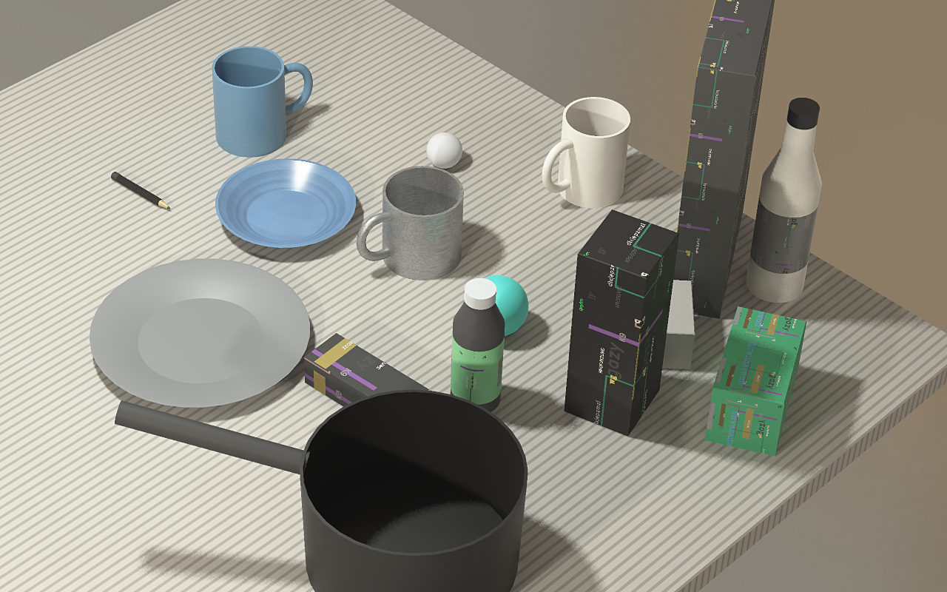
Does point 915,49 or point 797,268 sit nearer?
point 797,268

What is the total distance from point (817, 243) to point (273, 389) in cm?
179.1

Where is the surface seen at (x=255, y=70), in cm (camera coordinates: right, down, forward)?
(-24.3, -25.1, 241.8)

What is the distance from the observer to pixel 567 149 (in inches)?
91.50

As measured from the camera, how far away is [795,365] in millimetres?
2095

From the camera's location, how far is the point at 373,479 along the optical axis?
2033 mm

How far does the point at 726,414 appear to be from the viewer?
6.786 ft

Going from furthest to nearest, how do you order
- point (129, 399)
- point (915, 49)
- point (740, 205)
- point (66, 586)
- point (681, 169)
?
point (915, 49) > point (681, 169) > point (740, 205) > point (129, 399) > point (66, 586)

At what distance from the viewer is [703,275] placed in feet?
7.210

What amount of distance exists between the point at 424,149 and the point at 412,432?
0.509 m

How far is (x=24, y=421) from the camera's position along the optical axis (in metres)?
2.089

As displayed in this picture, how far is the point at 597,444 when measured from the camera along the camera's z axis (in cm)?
209.1

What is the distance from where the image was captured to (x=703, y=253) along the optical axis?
2.179 meters

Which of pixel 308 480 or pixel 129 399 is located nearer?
pixel 308 480

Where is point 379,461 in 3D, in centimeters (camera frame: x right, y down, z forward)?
(-8.8, 15.4, 202.1)

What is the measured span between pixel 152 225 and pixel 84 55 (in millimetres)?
324

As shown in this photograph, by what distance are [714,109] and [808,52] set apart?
7.058ft

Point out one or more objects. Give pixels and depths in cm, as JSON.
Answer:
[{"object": "bottle", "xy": [478, 346], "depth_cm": 205.4}]
